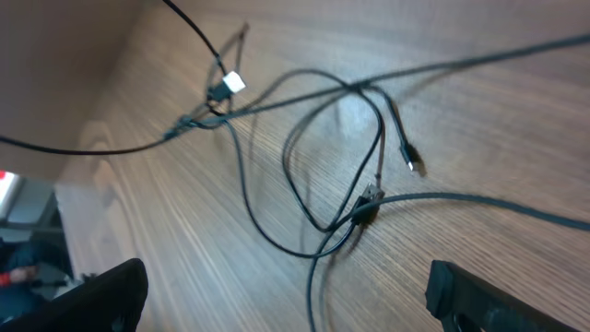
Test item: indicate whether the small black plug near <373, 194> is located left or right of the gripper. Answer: right
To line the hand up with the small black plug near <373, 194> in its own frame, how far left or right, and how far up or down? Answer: right 0.065 meters, down 0.050 meters
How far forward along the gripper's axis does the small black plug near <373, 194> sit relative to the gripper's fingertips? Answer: 0.139 meters
